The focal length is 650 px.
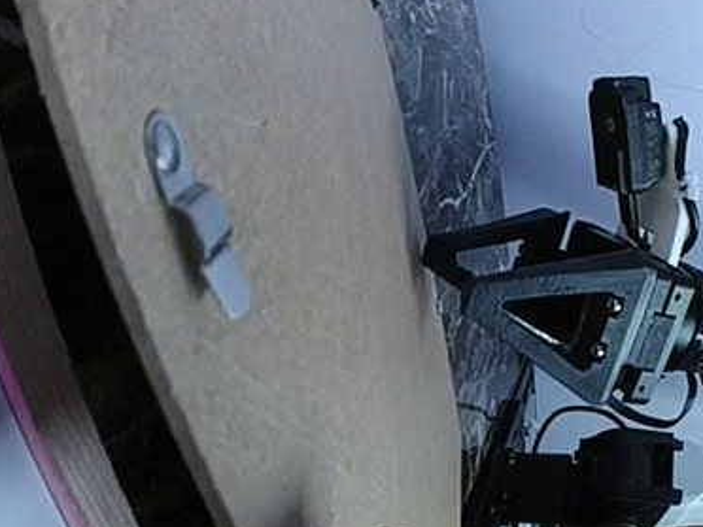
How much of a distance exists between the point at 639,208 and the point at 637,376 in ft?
0.263

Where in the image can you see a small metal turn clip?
(193, 220)

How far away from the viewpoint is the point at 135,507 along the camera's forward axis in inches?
6.23

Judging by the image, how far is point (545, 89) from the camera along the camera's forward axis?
2.003ft

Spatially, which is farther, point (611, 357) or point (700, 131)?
point (700, 131)

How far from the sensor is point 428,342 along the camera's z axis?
32.2 cm

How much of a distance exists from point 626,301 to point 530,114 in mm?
405

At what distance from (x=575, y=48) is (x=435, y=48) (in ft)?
0.787

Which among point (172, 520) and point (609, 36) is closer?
point (172, 520)

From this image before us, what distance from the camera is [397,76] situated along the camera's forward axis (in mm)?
353

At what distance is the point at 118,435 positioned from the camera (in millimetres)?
154

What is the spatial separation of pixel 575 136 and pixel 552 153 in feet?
0.096

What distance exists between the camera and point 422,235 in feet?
1.187

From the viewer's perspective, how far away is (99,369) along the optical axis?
5.89 inches

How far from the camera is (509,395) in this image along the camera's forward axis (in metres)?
0.596

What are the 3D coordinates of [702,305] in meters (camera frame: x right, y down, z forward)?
(0.177, 0.023, 0.296)

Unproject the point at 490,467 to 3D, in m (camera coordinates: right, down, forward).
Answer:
(0.116, 0.170, 0.515)

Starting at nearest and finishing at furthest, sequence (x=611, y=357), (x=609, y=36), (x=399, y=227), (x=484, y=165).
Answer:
(x=611, y=357)
(x=399, y=227)
(x=484, y=165)
(x=609, y=36)
